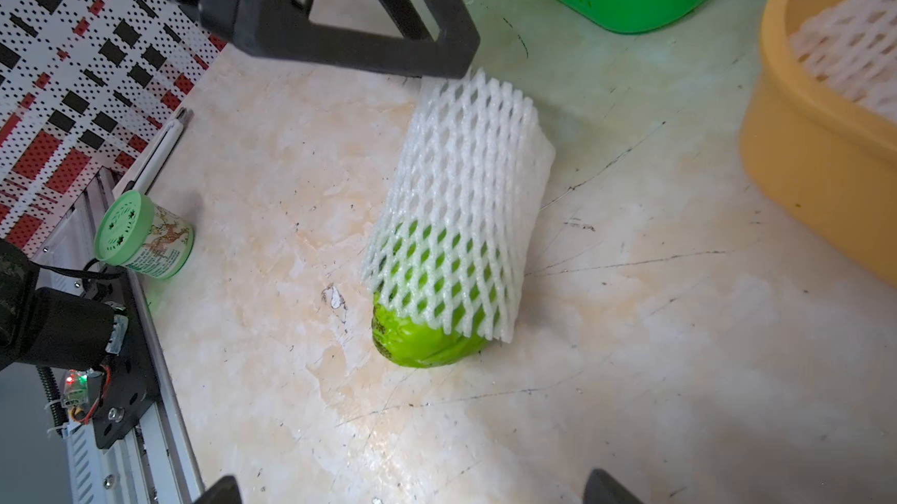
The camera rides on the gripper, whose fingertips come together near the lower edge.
I'm aiming for the yellow tub at pixel (816, 146): left or right from here?
right
